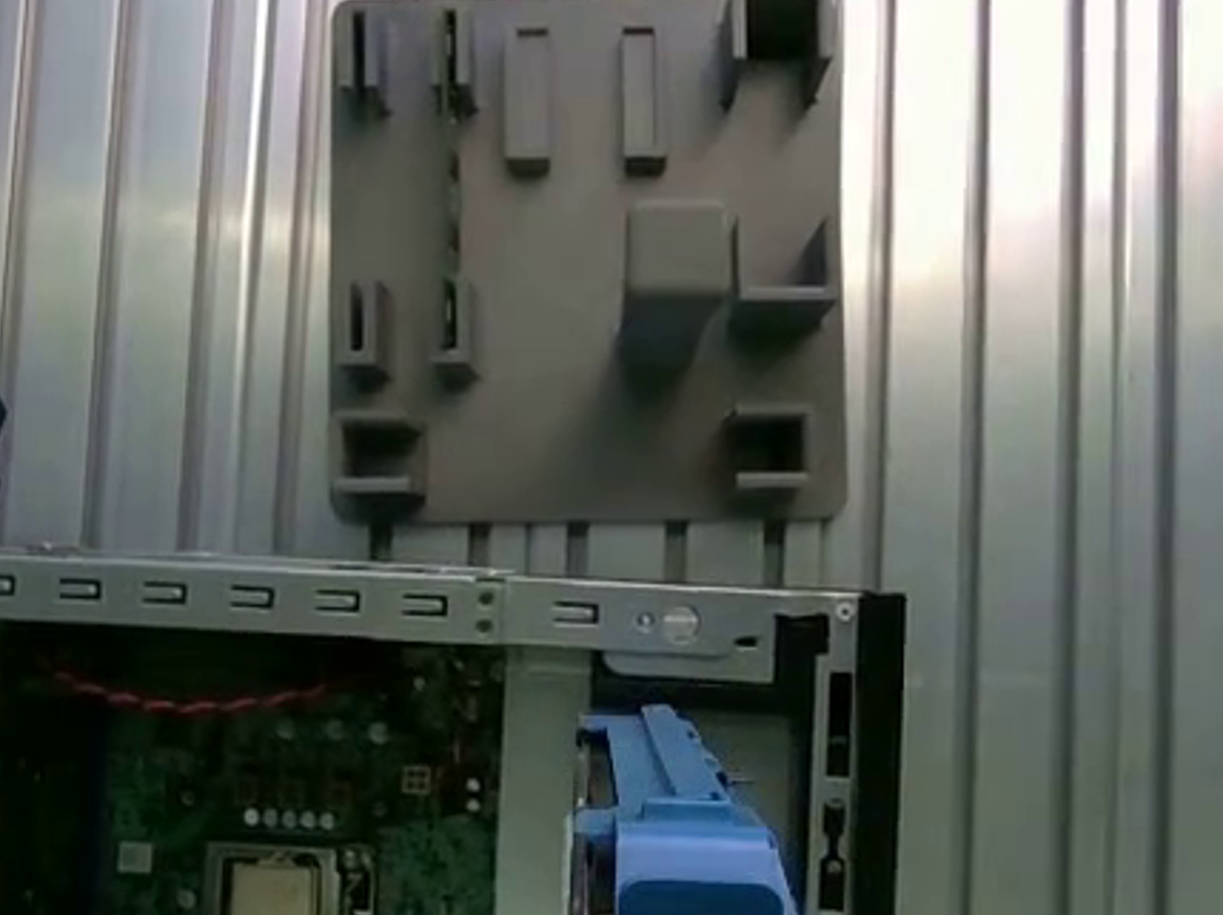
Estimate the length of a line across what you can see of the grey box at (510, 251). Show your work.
Real size ≈ 20.2 cm
Edge pixels: (331, 254), (839, 246)
Apparent size = √((839 - 331)² + (254 - 246)²) = 508 px
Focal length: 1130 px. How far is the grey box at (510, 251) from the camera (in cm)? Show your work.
Distance = focal length · real size / apparent size = 1130 · 20.2 / 508 = 44.9 cm
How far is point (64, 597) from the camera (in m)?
0.283
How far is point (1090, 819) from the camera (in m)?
0.451
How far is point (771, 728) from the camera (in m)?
0.296
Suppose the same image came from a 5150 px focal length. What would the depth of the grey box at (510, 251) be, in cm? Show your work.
Distance = focal length · real size / apparent size = 5150 · 20.2 / 508 = 204.8 cm
